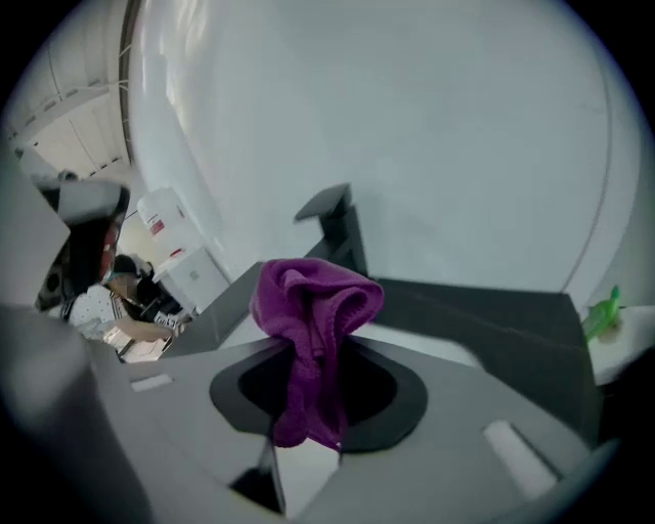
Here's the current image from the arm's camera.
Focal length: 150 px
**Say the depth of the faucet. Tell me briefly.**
19.0 centimeters from the camera.

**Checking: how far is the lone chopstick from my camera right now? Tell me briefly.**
I don't see any lone chopstick in this image.

